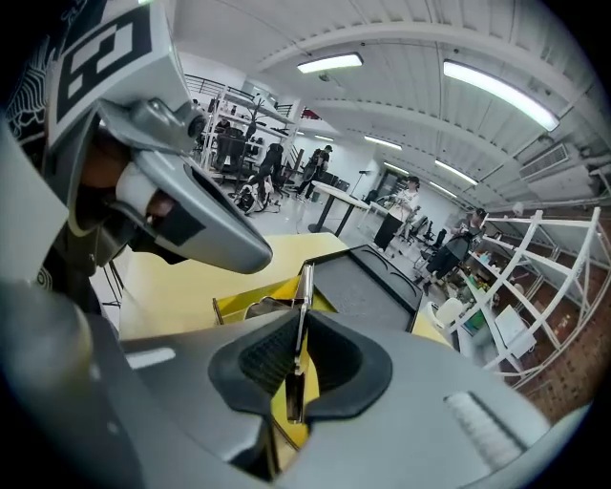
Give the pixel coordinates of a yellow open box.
(239, 306)

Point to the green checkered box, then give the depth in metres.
Not in view

